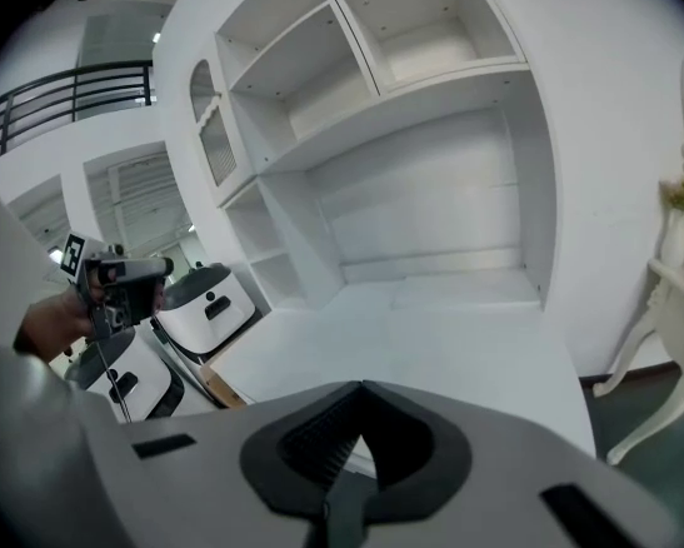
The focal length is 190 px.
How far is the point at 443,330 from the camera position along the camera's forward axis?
1.276 feet

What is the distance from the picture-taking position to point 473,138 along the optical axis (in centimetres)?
39.6

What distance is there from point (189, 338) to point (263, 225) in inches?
29.01

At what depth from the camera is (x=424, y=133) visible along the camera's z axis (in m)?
0.457

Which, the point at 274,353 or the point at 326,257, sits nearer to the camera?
the point at 274,353

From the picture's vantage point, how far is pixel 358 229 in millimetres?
719

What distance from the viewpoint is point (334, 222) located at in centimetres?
75.7

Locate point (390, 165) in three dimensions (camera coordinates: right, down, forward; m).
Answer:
(0.150, -0.350, 0.553)

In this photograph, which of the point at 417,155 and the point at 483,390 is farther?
the point at 417,155

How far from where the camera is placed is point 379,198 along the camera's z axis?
623 mm

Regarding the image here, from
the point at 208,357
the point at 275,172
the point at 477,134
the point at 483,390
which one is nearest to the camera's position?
the point at 483,390

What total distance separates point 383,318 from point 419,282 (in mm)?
195

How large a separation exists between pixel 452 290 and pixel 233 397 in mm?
1017

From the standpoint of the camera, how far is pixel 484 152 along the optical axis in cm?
39.7

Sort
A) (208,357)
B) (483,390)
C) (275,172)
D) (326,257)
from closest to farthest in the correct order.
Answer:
(483,390)
(275,172)
(326,257)
(208,357)

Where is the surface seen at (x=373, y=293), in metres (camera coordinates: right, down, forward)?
(0.113, 0.070, 0.674)

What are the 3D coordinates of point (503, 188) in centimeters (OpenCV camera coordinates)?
(45.5, -25.9, 41.1)

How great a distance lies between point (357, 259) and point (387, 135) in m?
0.468

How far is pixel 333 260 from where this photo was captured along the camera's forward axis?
79.3cm

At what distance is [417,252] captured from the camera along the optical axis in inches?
25.16

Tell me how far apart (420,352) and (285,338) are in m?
0.438

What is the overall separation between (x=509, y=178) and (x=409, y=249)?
394 millimetres
